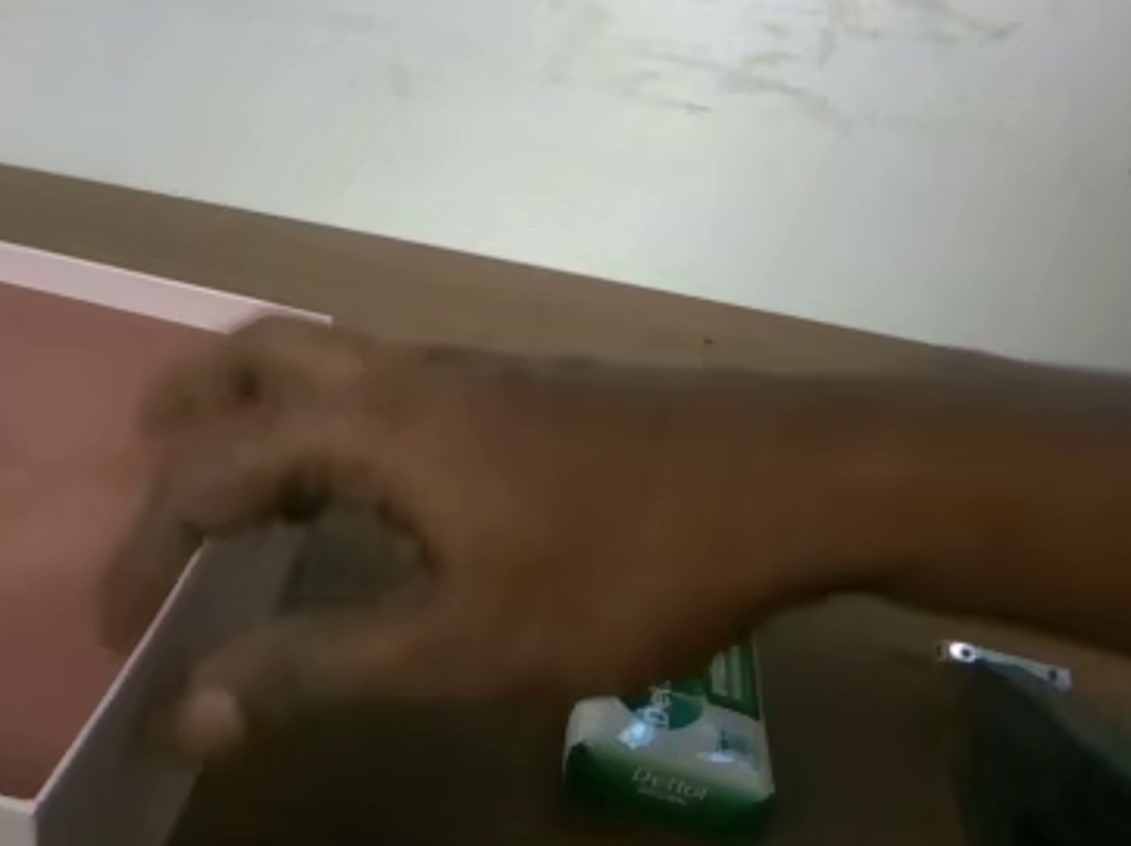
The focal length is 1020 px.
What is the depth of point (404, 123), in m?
0.597
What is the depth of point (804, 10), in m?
0.541
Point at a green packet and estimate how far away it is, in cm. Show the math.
Location: (667, 747)
Endpoints: (565, 761), (763, 736)
Size in the image = sqrt((763 - 565)^2 + (761 - 736)^2) = 200 px
True size: about 5.8 cm
Depth = focal length * true size / size in the image = 1020 * 5.8 / 200 = 29.6 cm
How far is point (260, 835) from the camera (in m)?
0.268
